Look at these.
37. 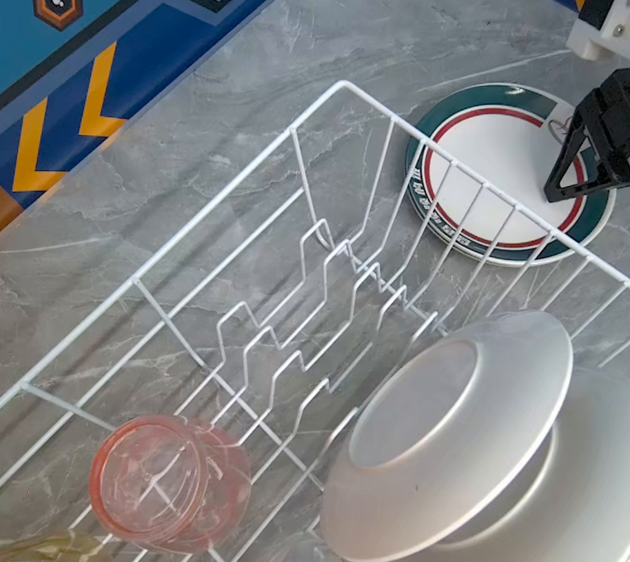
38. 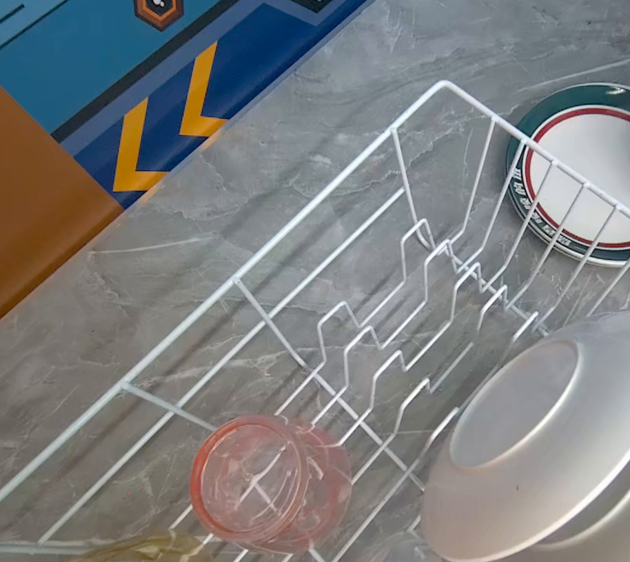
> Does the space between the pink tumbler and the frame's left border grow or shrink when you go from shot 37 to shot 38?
grow
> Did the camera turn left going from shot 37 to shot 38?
yes
